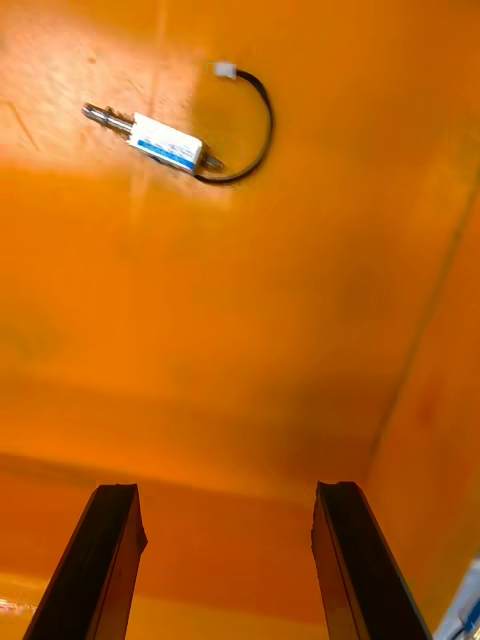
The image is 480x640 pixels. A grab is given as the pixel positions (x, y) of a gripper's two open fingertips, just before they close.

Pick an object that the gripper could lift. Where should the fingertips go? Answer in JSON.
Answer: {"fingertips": [[156, 185], [185, 104]]}

